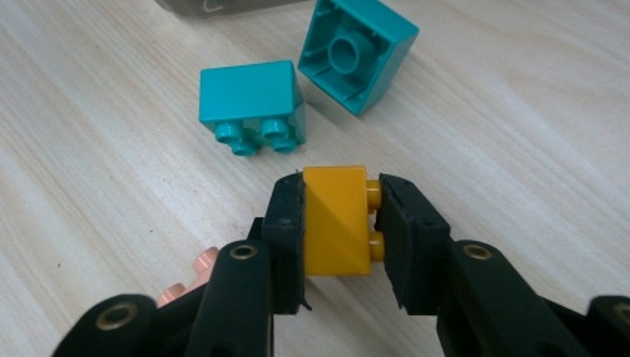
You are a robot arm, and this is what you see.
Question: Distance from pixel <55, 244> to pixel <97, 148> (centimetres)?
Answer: 4.4 cm

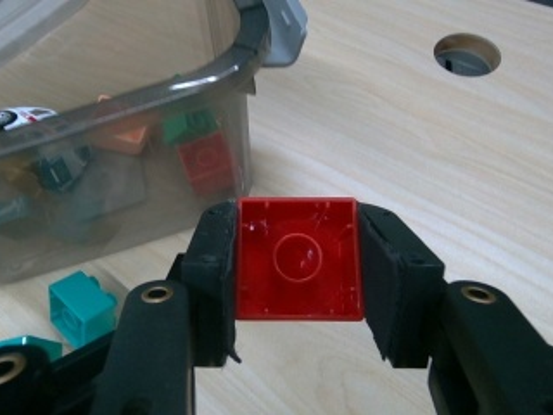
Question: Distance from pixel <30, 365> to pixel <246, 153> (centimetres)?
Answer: 15.5 cm

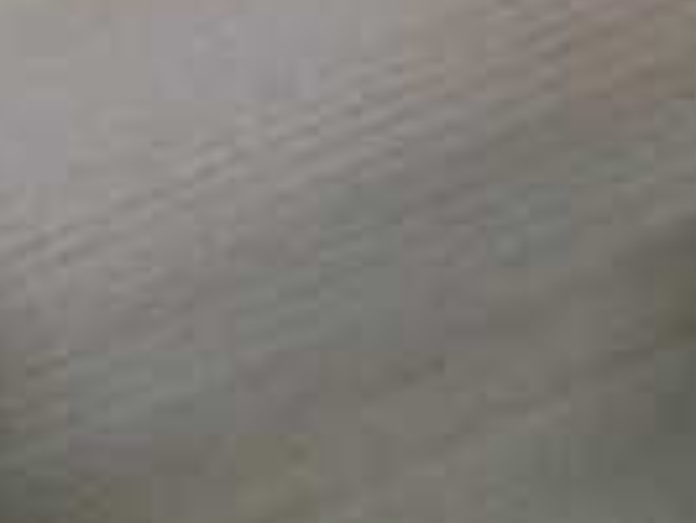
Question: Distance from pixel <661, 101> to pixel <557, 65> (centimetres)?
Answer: 1.1 cm

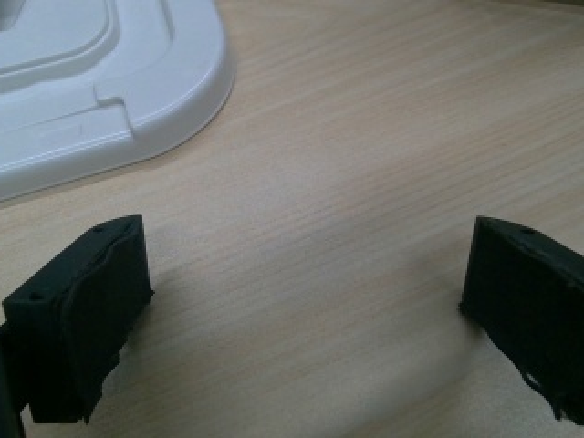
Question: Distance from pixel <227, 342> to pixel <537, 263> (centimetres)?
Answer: 7.1 cm

